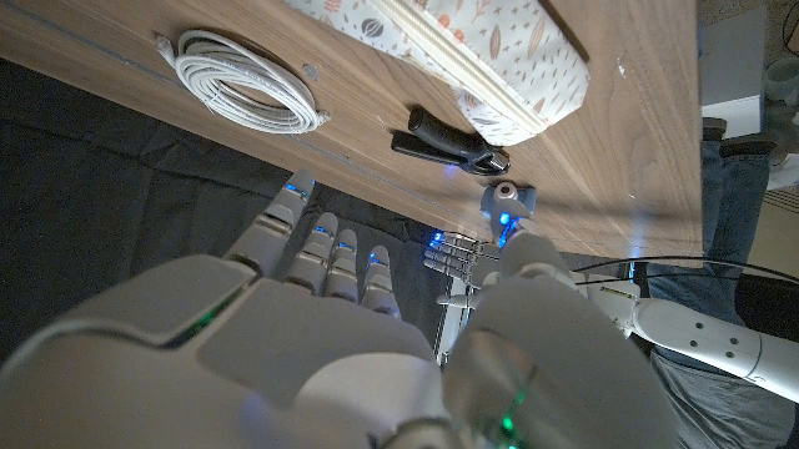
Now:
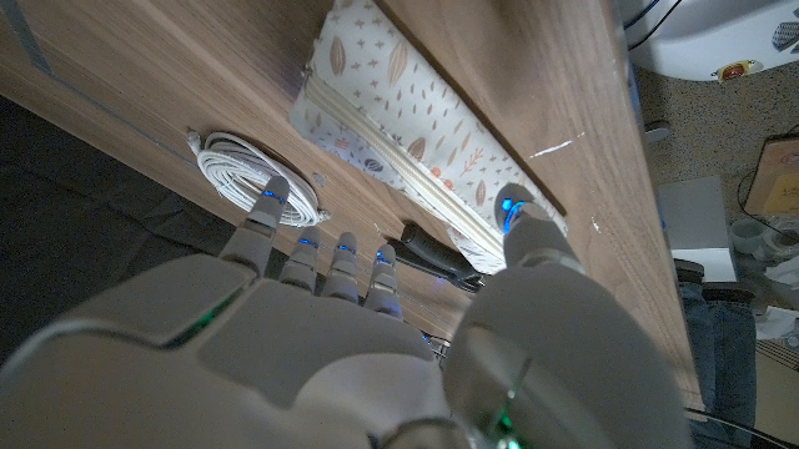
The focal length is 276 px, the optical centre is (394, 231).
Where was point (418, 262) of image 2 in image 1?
[427, 151]
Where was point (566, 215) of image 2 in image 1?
[588, 60]
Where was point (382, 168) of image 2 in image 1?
[382, 30]
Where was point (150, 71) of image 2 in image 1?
out of view
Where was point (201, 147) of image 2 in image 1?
[175, 54]
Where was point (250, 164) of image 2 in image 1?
[234, 63]
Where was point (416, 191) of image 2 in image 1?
[423, 50]
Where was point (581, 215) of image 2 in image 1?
[605, 58]
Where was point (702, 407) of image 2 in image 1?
[701, 254]
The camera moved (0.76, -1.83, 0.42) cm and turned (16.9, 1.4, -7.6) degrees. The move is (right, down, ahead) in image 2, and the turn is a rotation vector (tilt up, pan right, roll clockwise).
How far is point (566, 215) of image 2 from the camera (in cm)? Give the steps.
Match in image 1: (588, 60)
Lens distortion: small, but non-square pixels can throw off triangulation
Estimated depth ~ 21.0 cm
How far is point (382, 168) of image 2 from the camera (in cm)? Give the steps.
Match in image 1: (382, 30)
Lens distortion: small, but non-square pixels can throw off triangulation
Estimated depth ~ 17.4 cm
